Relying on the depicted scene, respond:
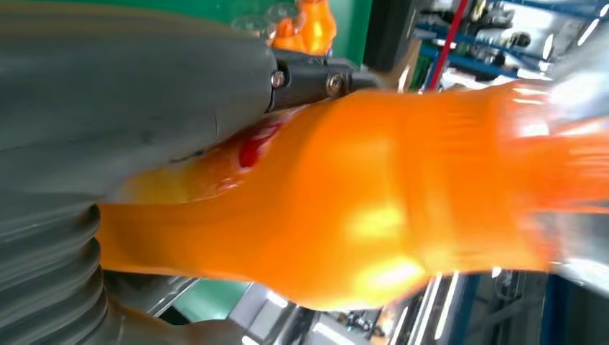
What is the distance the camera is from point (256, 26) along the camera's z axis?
41.5 cm

